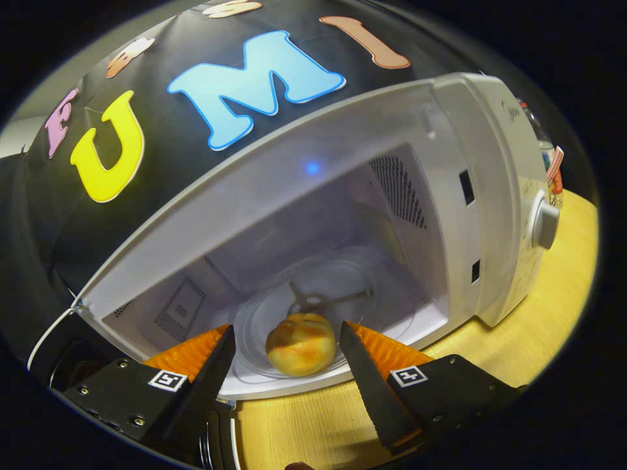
Query: Is it more than 0.77 meters from the camera to the point at (230, 87)?
Result: No.
Query: Depth of the golden bread roll located at (300, 344) from the viewer, in m? Number only.
Result: 0.144
Query: Which is further into the scene, the point at (155, 175) or the point at (392, 306)?
Result: point at (155, 175)
Query: Along the viewing direction, how far away is the point at (391, 314), in m? Number only.
Result: 0.187
